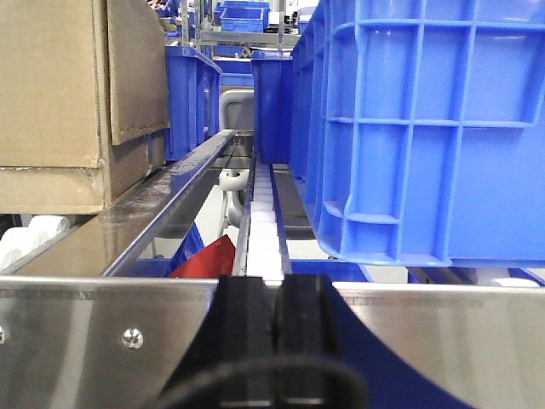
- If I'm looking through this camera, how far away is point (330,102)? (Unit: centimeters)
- 26.7 cm.
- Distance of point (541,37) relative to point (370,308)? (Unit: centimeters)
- 17.2 cm.
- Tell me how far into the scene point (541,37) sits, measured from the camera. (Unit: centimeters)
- 22.4 cm.
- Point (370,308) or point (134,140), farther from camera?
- Point (134,140).
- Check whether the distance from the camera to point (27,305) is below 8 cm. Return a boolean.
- False
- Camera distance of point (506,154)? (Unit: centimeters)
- 23.9 cm.
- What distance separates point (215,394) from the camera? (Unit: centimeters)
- 7.1 cm.
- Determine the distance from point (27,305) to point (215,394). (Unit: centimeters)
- 14.4 cm.
